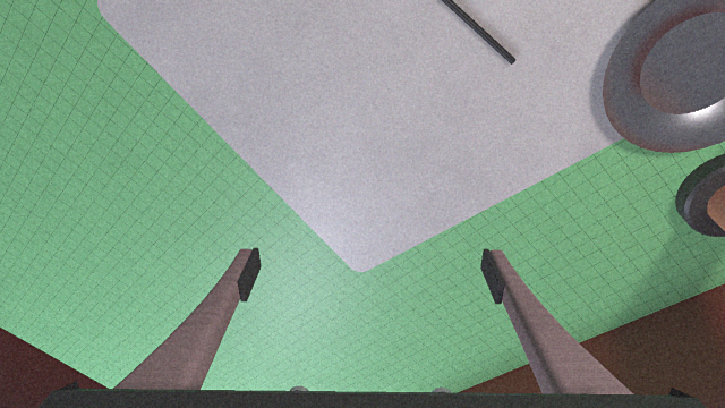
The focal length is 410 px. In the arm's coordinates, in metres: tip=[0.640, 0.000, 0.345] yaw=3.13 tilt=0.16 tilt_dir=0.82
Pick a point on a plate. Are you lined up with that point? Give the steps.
Plate: at (670, 77)
Where the gripper would land: (400, 83)
Error right in the image ≈ 0.235 m
Error up in the image ≈ 0.012 m
Image right, in the arm's axes = (cos(yaw), sin(yaw)) = (cos(3.13), sin(3.13)) = (-1.000, 0.012)
Image up, in the arm's axes = (-sin(yaw), cos(yaw)) = (-0.012, -1.000)
Move = error right * image right + error up * image up = 0.235 * (-1.000, 0.012) + 0.012 * (-0.012, -1.000) = (-0.235, -0.009) m
New position = tip + move = (0.640, 0.000) + (-0.235, -0.009) = (0.405, -0.009) m
Distance to move = sqrt((-0.235)^2 + (-0.009)^2) = 0.235 m
Lined up (within 0.02 m)? 0.235 >= 0.02, so no
